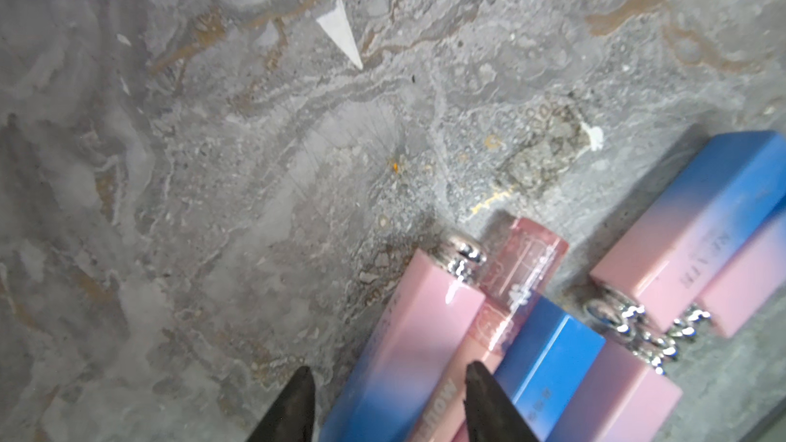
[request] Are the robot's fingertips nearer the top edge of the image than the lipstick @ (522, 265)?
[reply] No.
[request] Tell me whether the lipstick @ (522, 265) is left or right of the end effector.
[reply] Should be right.
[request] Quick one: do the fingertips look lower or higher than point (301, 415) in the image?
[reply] The fingertips are higher in the image.
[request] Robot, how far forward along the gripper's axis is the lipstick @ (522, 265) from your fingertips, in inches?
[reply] I'd say 0.7 in.
